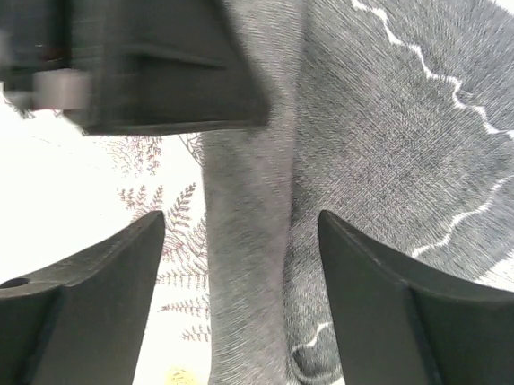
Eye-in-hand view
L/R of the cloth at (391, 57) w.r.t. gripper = Right.
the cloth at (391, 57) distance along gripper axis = 0.059 m.
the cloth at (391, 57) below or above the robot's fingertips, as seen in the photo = Above.
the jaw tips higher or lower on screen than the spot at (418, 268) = Higher.
